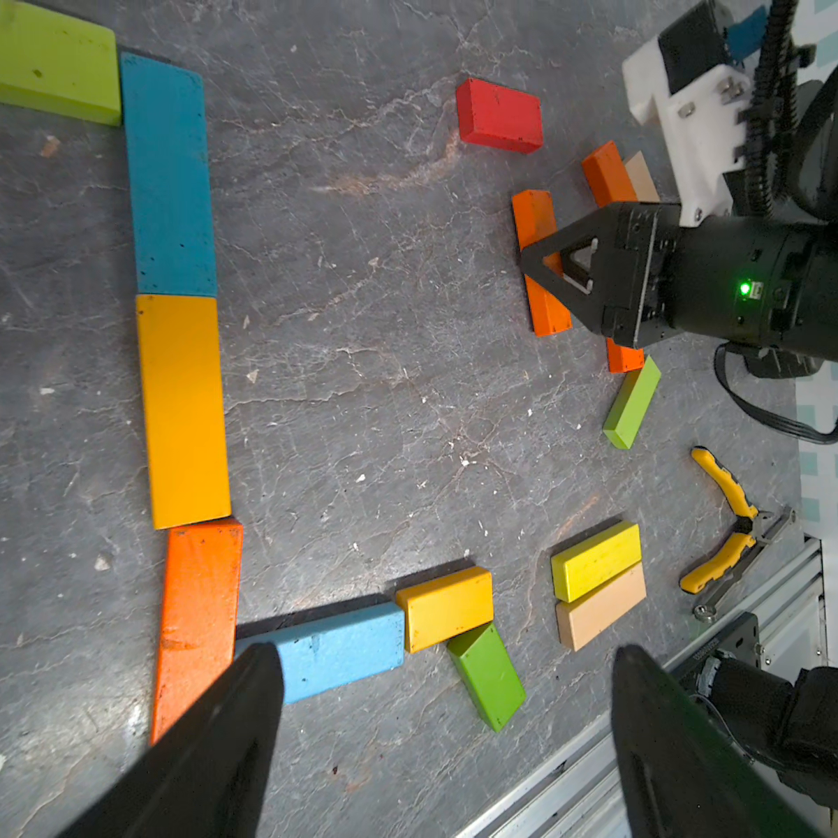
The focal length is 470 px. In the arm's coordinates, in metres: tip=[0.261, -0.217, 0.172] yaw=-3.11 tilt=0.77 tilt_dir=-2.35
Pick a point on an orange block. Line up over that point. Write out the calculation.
Orange block: pixel (197, 635)
Where the gripper would land: (252, 530)
Error right in the image ≈ -0.025 m
Error up in the image ≈ -0.036 m
Image right, in the arm's axes = (cos(yaw), sin(yaw)) = (cos(-3.11), sin(-3.11)) = (-1.000, -0.032)
Image up, in the arm's axes = (-sin(yaw), cos(yaw)) = (0.032, -1.000)
Move = error right × image right + error up × image up = -0.025 × (-1.000, -0.032) + (-0.036) × (0.032, -1.000) = (0.024, 0.037) m
Goal = tip + move = (0.261, -0.217) + (0.024, 0.037) = (0.285, -0.180) m
Length of the move = √(0.024² + 0.037²) = 0.044 m
Already lined up (within 0.02 m)? 0.044 ≥ 0.02, so no
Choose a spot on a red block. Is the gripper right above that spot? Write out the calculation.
Red block: pixel (500, 112)
Where the gripper would land: (252, 530)
Error right in the image ≈ 0.142 m
Error up in the image ≈ 0.233 m
Image right, in the arm's axes = (cos(yaw), sin(yaw)) = (cos(-3.11), sin(-3.11)) = (-1.000, -0.032)
Image up, in the arm's axes = (-sin(yaw), cos(yaw)) = (0.032, -1.000)
Move = error right × image right + error up × image up = 0.142 × (-1.000, -0.032) + 0.233 × (0.032, -1.000) = (-0.135, -0.238) m
Goal = tip + move = (0.261, -0.217) + (-0.135, -0.238) = (0.126, -0.455) m
Length of the move = √((-0.135)² + (-0.238)²) = 0.274 m
Lined up (within 0.02 m)? 0.274 ≥ 0.02, so no
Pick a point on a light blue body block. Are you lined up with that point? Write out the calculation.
Light blue body block: pixel (160, 89)
Where the gripper would land: (252, 530)
Error right in the image ≈ -0.042 m
Error up in the image ≈ 0.176 m
Image right, in the arm's axes = (cos(yaw), sin(yaw)) = (cos(-3.11), sin(-3.11)) = (-1.000, -0.032)
Image up, in the arm's axes = (-sin(yaw), cos(yaw)) = (0.032, -1.000)
Move = error right × image right + error up × image up = -0.042 × (-1.000, -0.032) + 0.176 × (0.032, -1.000) = (0.048, -0.175) m
Goal = tip + move = (0.261, -0.217) + (0.048, -0.175) = (0.309, -0.392) m
Length of the move = √(0.048² + (-0.175)²) = 0.181 m
Lined up (within 0.02 m)? 0.181 ≥ 0.02, so no
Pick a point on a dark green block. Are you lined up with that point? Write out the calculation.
Dark green block: pixel (476, 650)
Where the gripper would land: (252, 530)
Error right in the image ≈ 0.126 m
Error up in the image ≈ -0.080 m
Image right, in the arm's axes = (cos(yaw), sin(yaw)) = (cos(-3.11), sin(-3.11)) = (-1.000, -0.032)
Image up, in the arm's axes = (-sin(yaw), cos(yaw)) = (0.032, -1.000)
Move = error right × image right + error up × image up = 0.126 × (-1.000, -0.032) + (-0.080) × (0.032, -1.000) = (-0.129, 0.076) m
Goal = tip + move = (0.261, -0.217) + (-0.129, 0.076) = (0.132, -0.141) m
Length of the move = √((-0.129)² + 0.076²) = 0.150 m
Lined up (within 0.02 m)? 0.150 ≥ 0.02, so no
